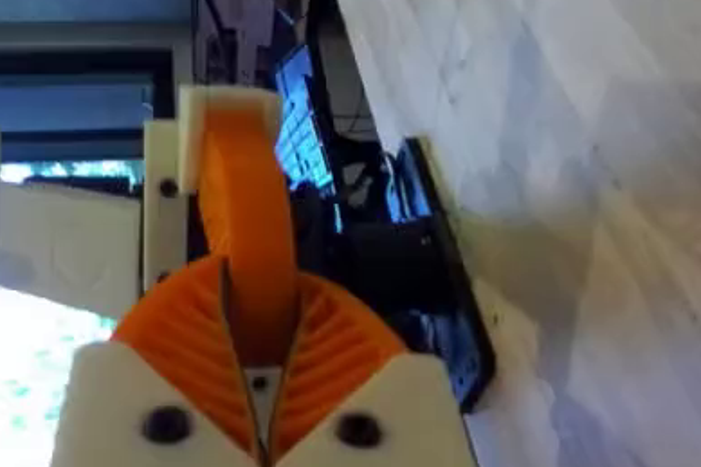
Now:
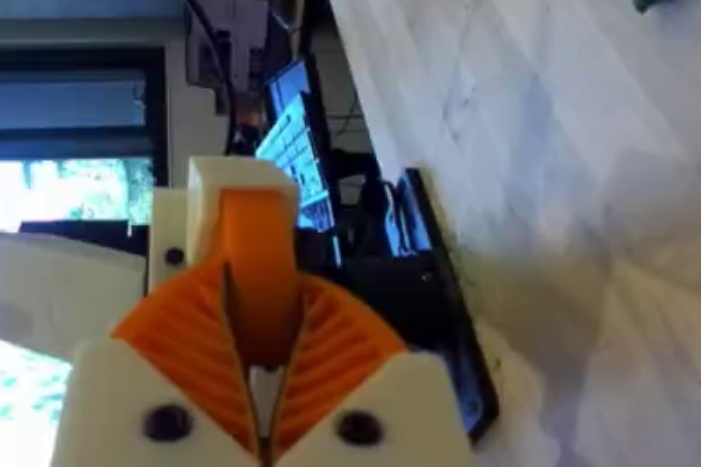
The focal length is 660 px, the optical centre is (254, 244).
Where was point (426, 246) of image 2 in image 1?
[425, 211]
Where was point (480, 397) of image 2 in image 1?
[478, 354]
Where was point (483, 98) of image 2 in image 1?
[478, 56]
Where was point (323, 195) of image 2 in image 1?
[327, 179]
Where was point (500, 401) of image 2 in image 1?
[497, 358]
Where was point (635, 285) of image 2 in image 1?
[623, 219]
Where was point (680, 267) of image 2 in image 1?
[665, 194]
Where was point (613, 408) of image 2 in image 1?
[604, 346]
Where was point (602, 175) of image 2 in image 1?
[591, 115]
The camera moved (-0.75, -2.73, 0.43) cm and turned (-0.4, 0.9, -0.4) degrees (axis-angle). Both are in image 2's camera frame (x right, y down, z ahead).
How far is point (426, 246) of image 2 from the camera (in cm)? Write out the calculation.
Match in image 1: (425, 211)
Lens distortion: small
With the camera's turn undone = (425, 211) rotated by (0.4, -0.9, 0.4) degrees = (414, 208)
Disparity in y = 208 - 246 = -38 px
Pixels from centre = 208 - 244 = -36 px
Depth = (focal length * move down - pixels from centre * move ahead) / disparity = (660 * (-2.73) - (-36) * 0.43) / (-38) = (-1801.8 - (-15.48)) / (-38) = -1786.32 / (-38) = 47.0 cm
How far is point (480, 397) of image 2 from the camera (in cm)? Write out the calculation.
Match in image 1: (478, 354)
Lens distortion: small
With the camera's turn undone = (478, 354) rotated by (0.4, -0.9, 0.4) degrees = (466, 350)
Disparity in y = 350 - 397 = -47 px
Pixels from centre = 350 - 244 = 106 px
Depth = (focal length * move down - pixels from centre * move ahead) / disparity = (660 * (-2.73) - 106 * 0.43) / (-47) = (-1801.8 - 45.58) / (-47) = -1847.38 / (-47) = 39.3 cm
